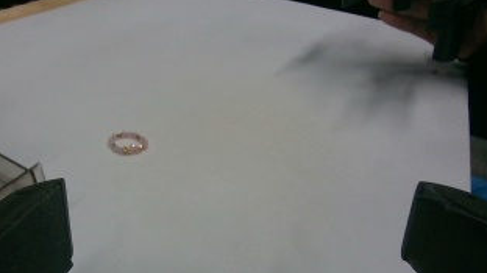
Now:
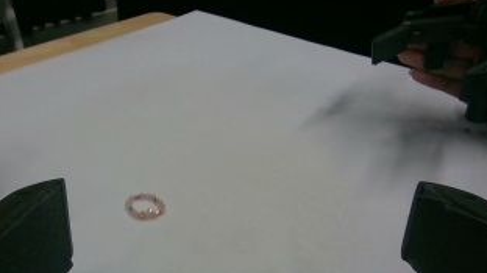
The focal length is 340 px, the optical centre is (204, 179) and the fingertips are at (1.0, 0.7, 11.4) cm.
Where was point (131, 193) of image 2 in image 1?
[113, 132]
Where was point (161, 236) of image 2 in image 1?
[147, 170]
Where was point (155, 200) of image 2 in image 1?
[137, 137]
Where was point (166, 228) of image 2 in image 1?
[151, 162]
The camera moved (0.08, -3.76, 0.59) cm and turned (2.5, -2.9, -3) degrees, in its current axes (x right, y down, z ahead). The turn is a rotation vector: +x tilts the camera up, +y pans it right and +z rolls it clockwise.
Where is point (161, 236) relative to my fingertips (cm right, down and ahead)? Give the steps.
In image 1: (147, 170)
Lens distortion: small
Corrected for the turn = (147, 170) rotated by (-2.5, 2.9, 3) degrees = (165, 182)
Parallax in y = 182 − 236 = -54 px
Pixels from centre = 182 − 179 = 3 px
Depth = (focal length × move down − pixels from centre × move ahead) ÷ parallax = (340 × (-3.76) − 3 × 0.59) ÷ (-54) = (-1278.4 − 1.77) ÷ (-54) = -1280.17 ÷ (-54) = 23.7 cm
Right of the camera = (x − centre x) × depth ÷ focal length = (161 − 204) × 23.7 ÷ 340 = -3.0 cm
Down from the camera = (y − centre y) × depth ÷ focal length = (236 − 179) × 23.7 ÷ 340 = 4.0 cm
Offset = (right, down, depth) − fingertips = (-3.0, 4.0, 23.7) − (1.0, 0.7, 11.4) = (-4.0, 3.3, 12.3) cm
Would the fingertips close on that exact spot? no
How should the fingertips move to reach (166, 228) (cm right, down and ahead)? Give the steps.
In image 1: (151, 162)
Lens distortion: small
Corrected for the turn = (151, 162) rotated by (-2.5, 2.9, 3) degrees = (169, 175)
Parallax in y = 175 − 228 = -53 px
Pixels from centre = 175 − 179 = -4 px
Depth = (focal length × move down − pixels from centre × move ahead) ÷ parallax = (340 × (-3.76) − (-4) × 0.59) ÷ (-53) = (-1278.4 − (-2.36)) ÷ (-53) = -1276.04 ÷ (-53) = 24.1 cm
Right of the camera = (x − centre x) × depth ÷ focal length = (166 − 204) × 24.1 ÷ 340 = -2.7 cm
Down from the camera = (y − centre y) × depth ÷ focal length = (228 − 179) × 24.1 ÷ 340 = 3.5 cm
Offset = (right, down, depth) − fingertips = (-2.7, 3.5, 24.1) − (1.0, 0.7, 11.4) = (-3.7, 2.8, 12.7) cm
Would the fingertips close on that exact spot? no
